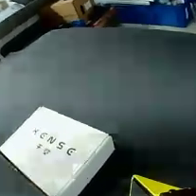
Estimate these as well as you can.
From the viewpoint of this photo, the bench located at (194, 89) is 41.4 centimetres away.
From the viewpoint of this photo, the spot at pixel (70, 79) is 59.0 centimetres away.
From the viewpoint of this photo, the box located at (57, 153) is 34.4 centimetres away.
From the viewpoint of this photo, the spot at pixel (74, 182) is 29.5 centimetres away.
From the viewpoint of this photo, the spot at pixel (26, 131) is 41.5 centimetres away.
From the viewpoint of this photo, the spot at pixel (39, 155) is 35.3 centimetres away.
